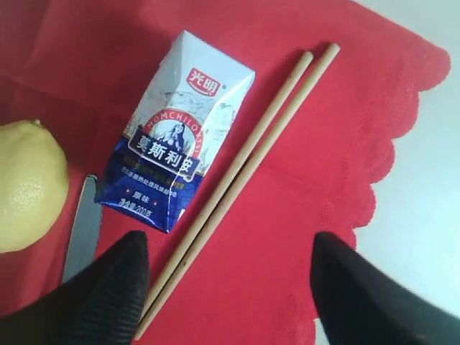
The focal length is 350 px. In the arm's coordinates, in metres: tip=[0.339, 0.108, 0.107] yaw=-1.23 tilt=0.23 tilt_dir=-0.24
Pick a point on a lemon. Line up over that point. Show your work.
Lemon: at (34, 174)
Where the gripper would land: (205, 179)
Error right in the picture: about -0.092 m
Error up in the picture: about 0.013 m
Picture right, in the arm's axes = (cos(yaw), sin(yaw)) = (cos(-1.23), sin(-1.23)) = (0.334, -0.942)
Picture up, in the arm's axes = (-sin(yaw), cos(yaw)) = (0.942, 0.334)
Move = error right * picture right + error up * picture up = -0.092 * (0.334, -0.942) + 0.013 * (0.942, 0.334) = (-0.018, 0.091) m
New position = tip + move = (0.339, 0.108) + (-0.018, 0.091) = (0.321, 0.199) m
Distance to move = sqrt((-0.018)^2 + 0.091^2) = 0.093 m
Lined up to begin with (within 0.02 m)? 0.093 >= 0.02, so no
